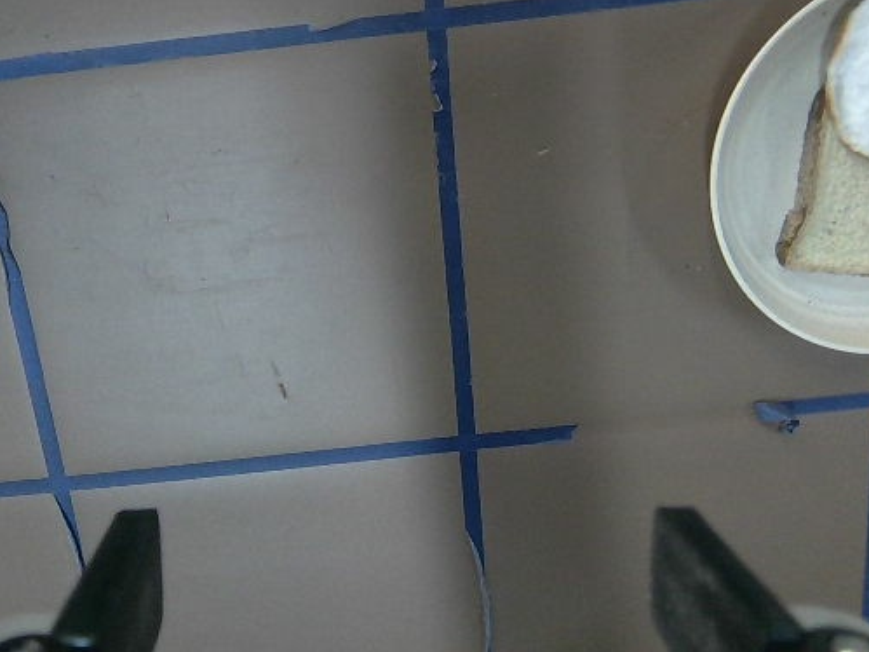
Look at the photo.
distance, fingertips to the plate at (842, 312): 0.382 meters
